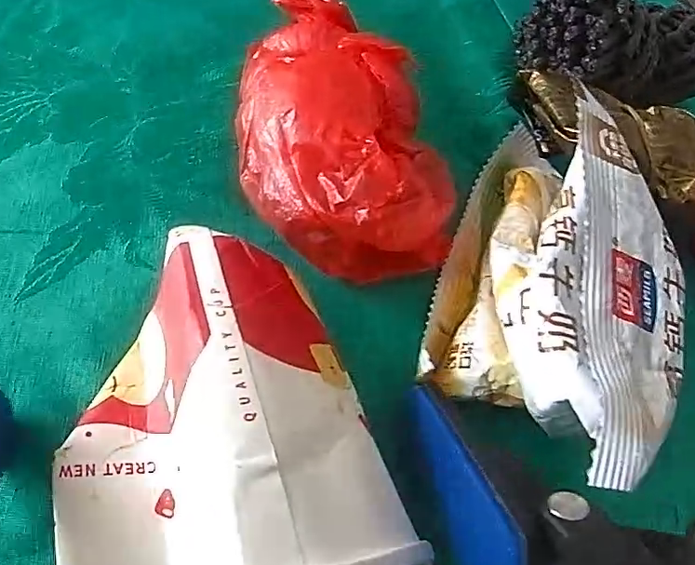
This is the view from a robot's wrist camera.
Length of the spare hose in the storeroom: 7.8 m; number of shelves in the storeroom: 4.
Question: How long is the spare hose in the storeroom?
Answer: The spare hose in the storeroom is 7.8 m long.

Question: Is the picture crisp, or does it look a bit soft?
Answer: A bit soft

Question: distance camera the black beaded mat located at (620, 44)
Answer: It's about 16.3 cm away.

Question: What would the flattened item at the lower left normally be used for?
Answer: It is a paper cup, normally used for holding a drink.

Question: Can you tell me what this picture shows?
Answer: A crumpled red plastic bag, a flattened paper cup and some used-looking wrappers lie on a green patterned surface, with part of a blue and black gripper at the bottom.

